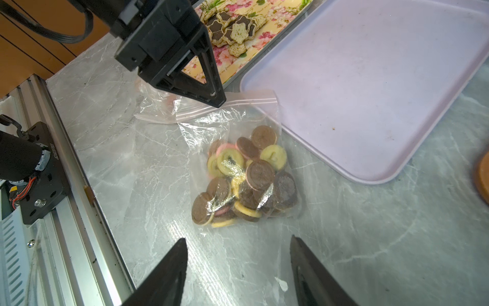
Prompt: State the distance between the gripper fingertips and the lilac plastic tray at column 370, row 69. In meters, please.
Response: 0.280 m from the fingertips.

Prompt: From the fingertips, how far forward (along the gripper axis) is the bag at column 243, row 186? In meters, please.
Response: Approximately 0.082 m.

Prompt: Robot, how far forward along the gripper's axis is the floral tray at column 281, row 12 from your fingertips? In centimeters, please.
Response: Roughly 34.5 cm ahead of the tips.

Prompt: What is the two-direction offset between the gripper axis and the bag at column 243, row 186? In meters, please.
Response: Aligning the claw with the bag at column 243, row 186 in the end effector's frame takes 0.003 m to the right and 0.025 m down.

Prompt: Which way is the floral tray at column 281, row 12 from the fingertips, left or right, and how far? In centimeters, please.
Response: For the floral tray at column 281, row 12: 7.8 cm to the right.

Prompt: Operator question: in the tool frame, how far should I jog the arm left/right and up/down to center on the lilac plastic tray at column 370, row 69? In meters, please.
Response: The sideways and vertical offset from the gripper's axis to the lilac plastic tray at column 370, row 69 is 0.182 m to the right and 0.074 m up.

